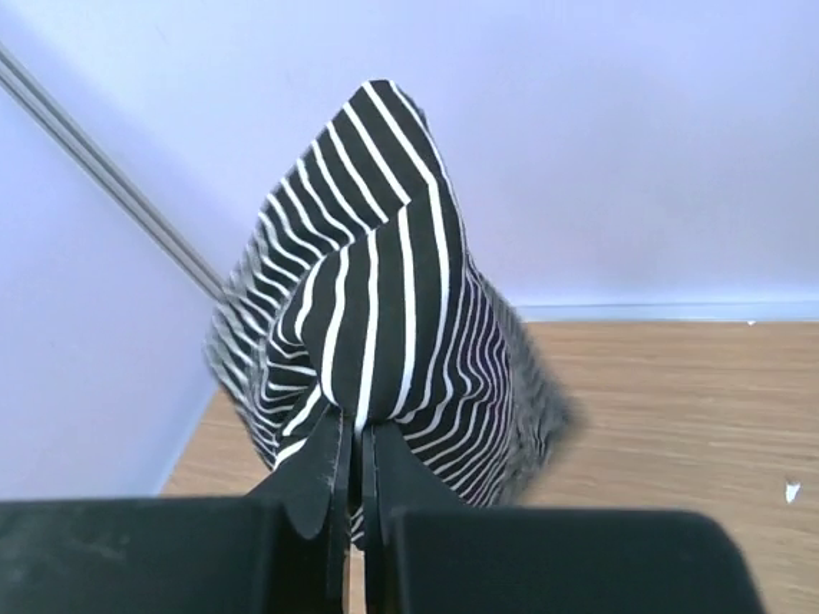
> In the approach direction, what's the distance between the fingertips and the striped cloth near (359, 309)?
About 21 mm.
